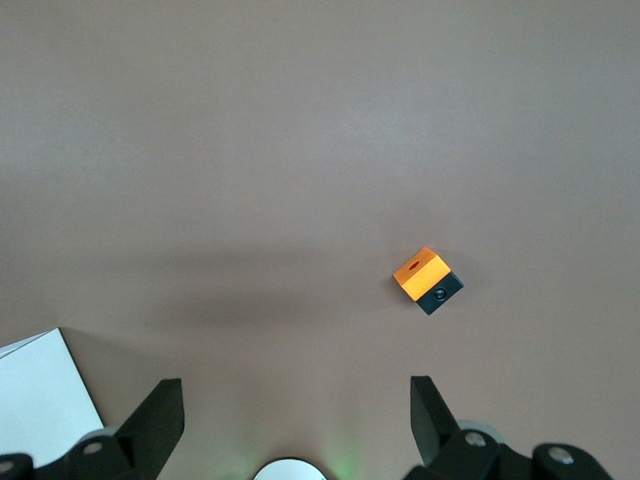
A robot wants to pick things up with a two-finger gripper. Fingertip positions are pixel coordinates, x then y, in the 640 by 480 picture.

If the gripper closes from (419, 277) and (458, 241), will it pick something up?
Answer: No

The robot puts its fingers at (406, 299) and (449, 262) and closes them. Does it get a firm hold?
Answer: Yes

